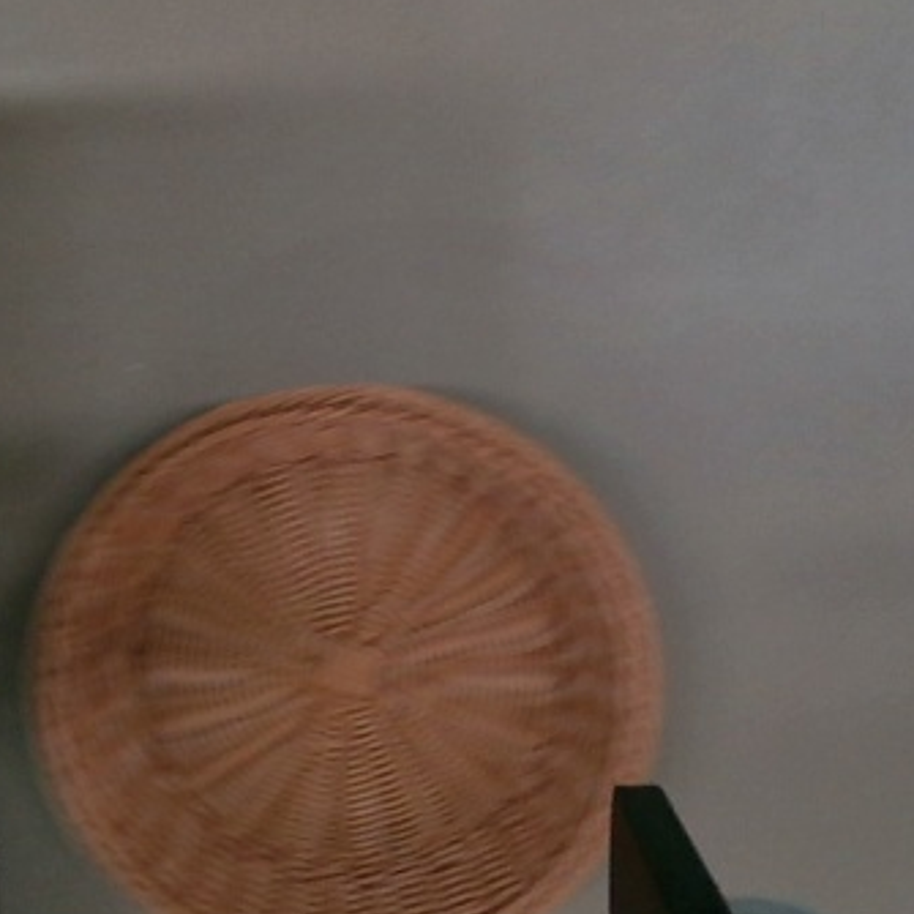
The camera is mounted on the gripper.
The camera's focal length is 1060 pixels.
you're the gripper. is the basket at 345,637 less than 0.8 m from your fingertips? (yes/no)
yes
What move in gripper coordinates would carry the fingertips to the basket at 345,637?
0.040 m to the left, then 0.109 m down, then 0.361 m forward
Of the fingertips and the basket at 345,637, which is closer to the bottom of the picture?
the fingertips
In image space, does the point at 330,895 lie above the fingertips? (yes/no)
no
